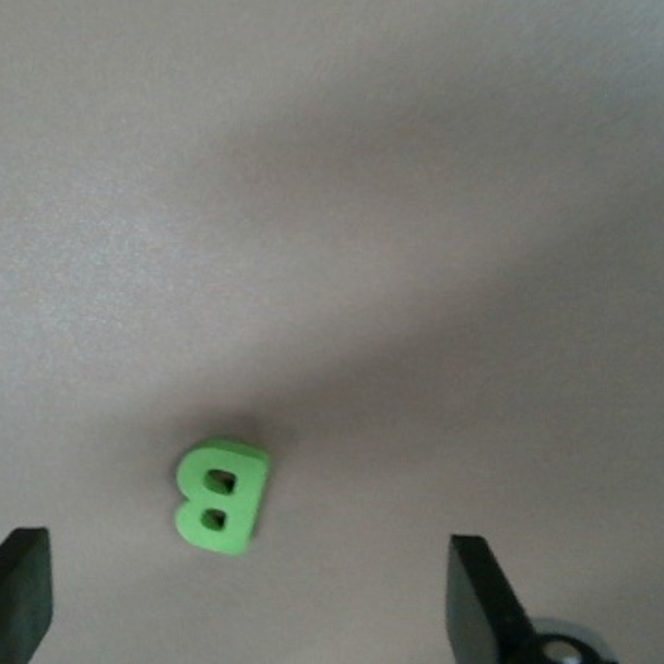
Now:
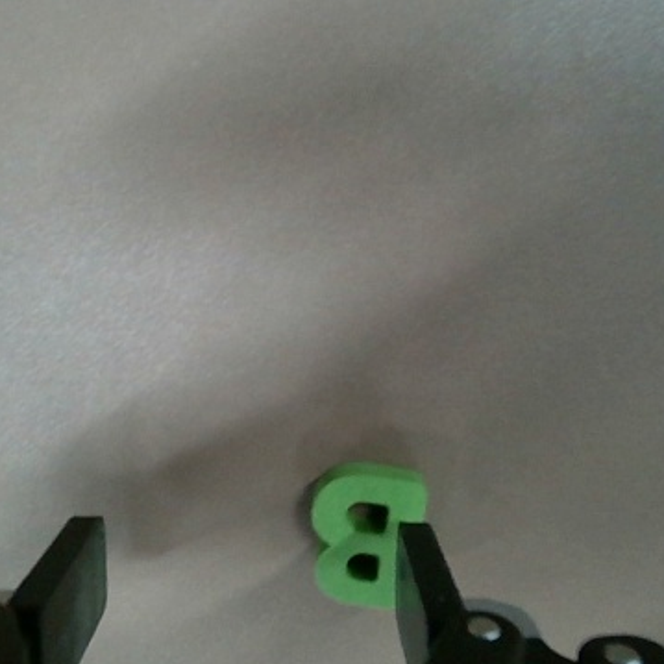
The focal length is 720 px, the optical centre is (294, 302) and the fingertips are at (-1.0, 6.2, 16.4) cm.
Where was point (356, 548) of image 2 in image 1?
[208, 504]
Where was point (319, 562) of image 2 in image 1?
[181, 514]
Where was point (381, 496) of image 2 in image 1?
[231, 466]
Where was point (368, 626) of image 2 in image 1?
[222, 567]
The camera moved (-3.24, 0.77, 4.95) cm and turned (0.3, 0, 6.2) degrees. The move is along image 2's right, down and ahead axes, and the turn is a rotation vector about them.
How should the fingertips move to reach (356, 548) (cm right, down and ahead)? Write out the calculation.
Match in image 1: (208, 504)
Lens distortion: small
With the camera's turn undone = (208, 504) rotated by (-0.3, 0, -6.2) degrees = (230, 516)
Parallax in x = 230 − 356 = -126 px
Pixels from centre = 230 − 294 = -64 px
Depth = (focal length × move right − pixels from centre × move ahead) / parallax = (720 × (-3.24) − (-64) × 4.95) / (-126) = (-2332.8 − (-316.8)) / (-126) = -2016 / (-126) = 16.0 cm
Right of the camera = (x − centre x) × depth / focal length = (356 − 294) × 16.0 / 720 = 1.4 cm
Down from the camera = (y − centre y) × depth / focal length = (548 − 302) × 16.0 / 720 = 5.5 cm
Offset = (right, down, depth) − fingertips = (1.4, 5.5, 16.0) − (-1.0, 6.2, 16.4) = (2.4, -0.7, -0.4) cm
Between the fingers? maybe
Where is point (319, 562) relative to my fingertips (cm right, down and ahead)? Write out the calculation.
Match in image 1: (181, 514)
Lens distortion: small
With the camera's turn undone = (181, 514) rotated by (-0.3, 0, -6.2) degrees = (205, 529)
Parallax in x = 205 − 319 = -114 px
Pixels from centre = 205 − 294 = -89 px
Depth = (focal length × move right − pixels from centre × move ahead) / parallax = (720 × (-3.24) − (-89) × 4.95) / (-114) = (-2332.8 − (-440.55)) / (-114) = -1892.25 / (-114) = 16.6 cm
Right of the camera = (x − centre x) × depth / focal length = (319 − 294) × 16.6 / 720 = 0.6 cm
Down from the camera = (y − centre y) × depth / focal length = (562 − 302) × 16.6 / 720 = 6.0 cm
Offset = (right, down, depth) − fingertips = (0.6, 6.0, 16.6) − (-1.0, 6.2, 16.4) = (1.6, -0.2, 0.2) cm
Between the fingers? yes
